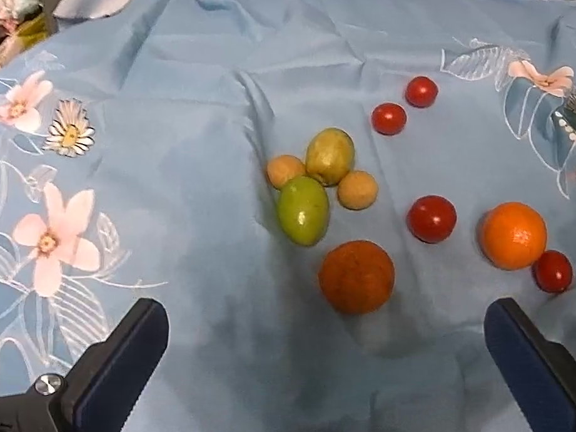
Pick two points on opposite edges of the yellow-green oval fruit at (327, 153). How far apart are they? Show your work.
True span ≈ 3.3 cm
Endpoints: (313, 139), (347, 173)
Span in pixels = √((347 - 313)² + (173 - 139)²) = 48 px
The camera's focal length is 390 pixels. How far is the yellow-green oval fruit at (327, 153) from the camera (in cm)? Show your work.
Depth = focal length · true span / span in pixels = 390 · 3.3 / 48 = 26.8 cm
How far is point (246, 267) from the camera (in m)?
0.21
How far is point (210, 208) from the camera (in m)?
0.24
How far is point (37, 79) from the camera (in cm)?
30.7
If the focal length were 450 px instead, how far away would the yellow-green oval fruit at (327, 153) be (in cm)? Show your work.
Depth = focal length · true span / span in pixels = 450 · 3.3 / 48 = 30.9 cm
